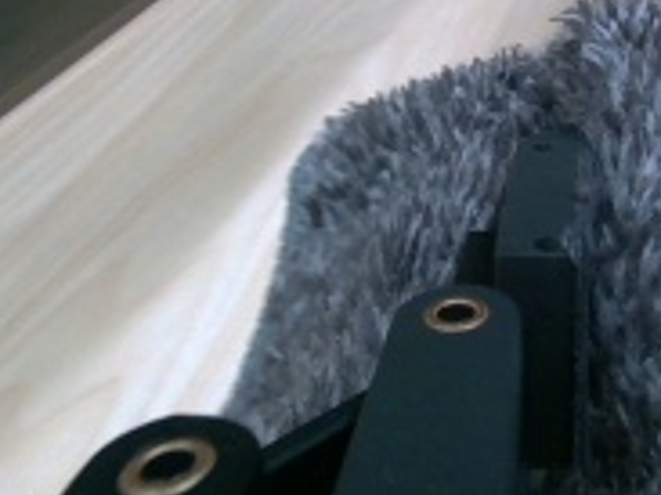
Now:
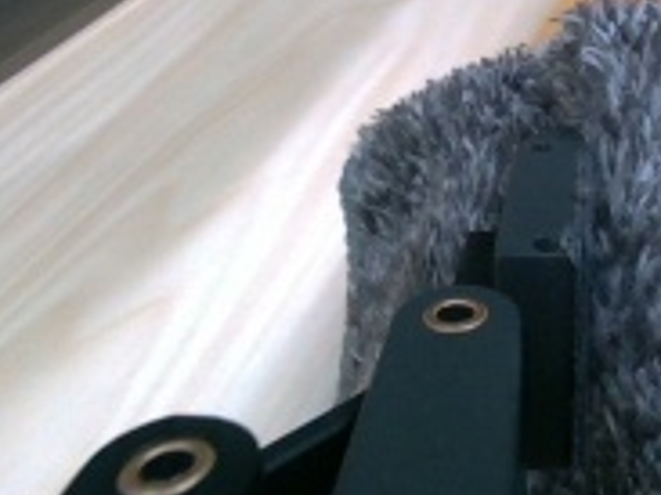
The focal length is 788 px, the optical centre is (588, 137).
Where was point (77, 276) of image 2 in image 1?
[26, 357]
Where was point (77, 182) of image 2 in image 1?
[30, 254]
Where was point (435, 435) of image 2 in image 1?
on the gripper
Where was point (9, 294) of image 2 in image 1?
out of view
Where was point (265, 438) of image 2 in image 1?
out of view
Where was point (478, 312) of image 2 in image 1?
on the gripper
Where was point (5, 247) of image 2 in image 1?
out of view
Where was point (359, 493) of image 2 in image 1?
on the gripper
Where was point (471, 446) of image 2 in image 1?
on the gripper
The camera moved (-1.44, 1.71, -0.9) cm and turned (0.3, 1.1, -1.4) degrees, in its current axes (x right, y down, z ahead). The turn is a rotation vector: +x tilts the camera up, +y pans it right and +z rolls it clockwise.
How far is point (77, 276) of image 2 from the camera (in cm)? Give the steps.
In image 1: (26, 357)
Lens distortion: too large to triangulate
Depth ≈ 20.5 cm
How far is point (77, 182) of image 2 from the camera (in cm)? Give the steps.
In image 1: (30, 254)
Lens distortion: too large to triangulate
Depth ≈ 22.4 cm
